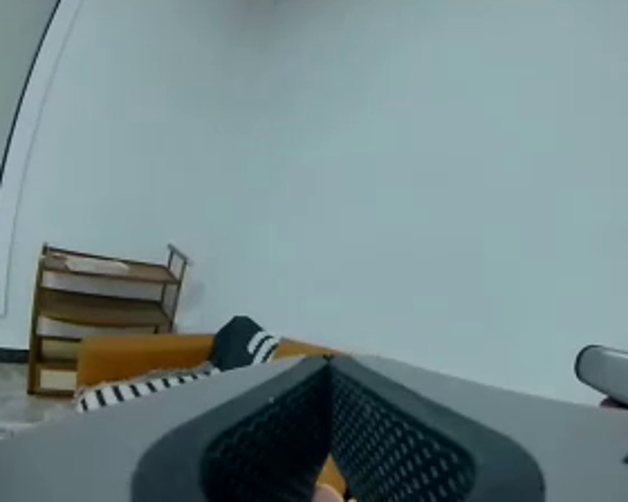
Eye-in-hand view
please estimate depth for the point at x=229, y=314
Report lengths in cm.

~163.8 cm

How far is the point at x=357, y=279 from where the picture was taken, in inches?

~44.6 in

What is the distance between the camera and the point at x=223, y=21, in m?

~1.657 m

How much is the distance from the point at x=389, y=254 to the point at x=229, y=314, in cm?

~91.9 cm

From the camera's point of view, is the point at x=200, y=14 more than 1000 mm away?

yes

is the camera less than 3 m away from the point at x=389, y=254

yes

